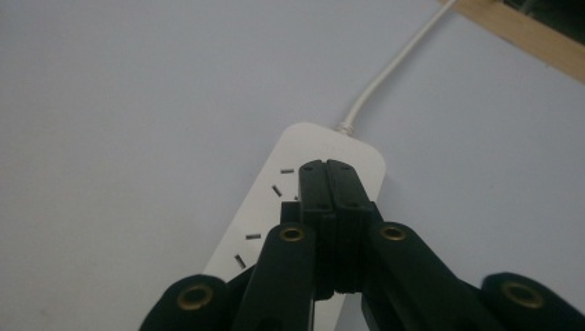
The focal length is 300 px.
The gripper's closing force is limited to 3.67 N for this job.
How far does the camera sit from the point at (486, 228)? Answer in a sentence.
The estimated depth of the point at (486, 228) from the camera is 19.7 centimetres.

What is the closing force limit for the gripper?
3.67 N

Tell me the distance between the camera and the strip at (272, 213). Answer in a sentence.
The estimated depth of the strip at (272, 213) from the camera is 15.9 centimetres.

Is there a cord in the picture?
Yes, a white one.

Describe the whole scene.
A white power strip lies on a pale, plain surface, with its white cord running up toward the top right. A black gripper with brass-coloured round fittings reaches in from the bottom and hides part of the strip. A wood-coloured edge shows in the top right corner.

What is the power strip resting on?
The power strip is lying on a pale, flat surface.

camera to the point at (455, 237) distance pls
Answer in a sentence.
From the viewpoint of this photo, the point at (455, 237) is 19.3 centimetres away.

